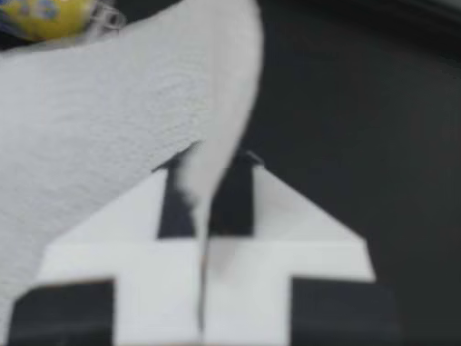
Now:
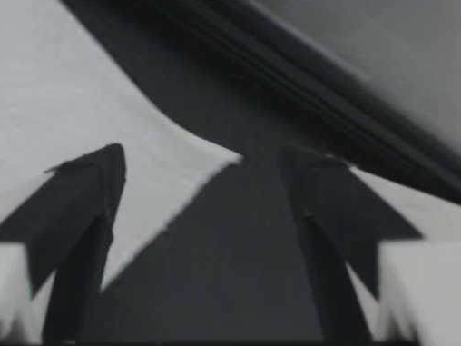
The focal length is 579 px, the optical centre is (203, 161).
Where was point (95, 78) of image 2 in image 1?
[248, 1]
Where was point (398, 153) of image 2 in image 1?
[450, 21]
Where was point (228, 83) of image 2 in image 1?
out of view
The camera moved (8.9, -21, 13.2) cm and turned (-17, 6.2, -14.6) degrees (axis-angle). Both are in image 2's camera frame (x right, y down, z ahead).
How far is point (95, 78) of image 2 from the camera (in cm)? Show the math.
In image 1: (248, 1)
Lens distortion: small
With the camera's turn undone = (248, 1) rotated by (17, -6.2, 14.6) degrees = (255, -192)
Parallax in y = -192 − 78 = -270 px
Pixels from centre = -192 − 161 = -353 px
Depth = (focal length × move down − pixels from centre × move ahead) / parallax = (579 × (-21) − (-353) × 13.2) / (-270) = (-12159 − (-4659.6)) / (-270) = -7499.4 / (-270) = 27.8 cm
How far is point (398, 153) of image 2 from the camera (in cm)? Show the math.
In image 1: (450, 21)
Lens distortion: small
With the camera's turn undone = (450, 21) rotated by (17, -6.2, 14.6) degrees = (452, -100)
Parallax in y = -100 − 153 = -253 px
Pixels from centre = -100 − 161 = -261 px
Depth = (focal length × move down − pixels from centre × move ahead) / parallax = (579 × (-21) − (-261) × 13.2) / (-253) = (-12159 − (-3445.2)) / (-253) = -8713.8 / (-253) = 34.4 cm
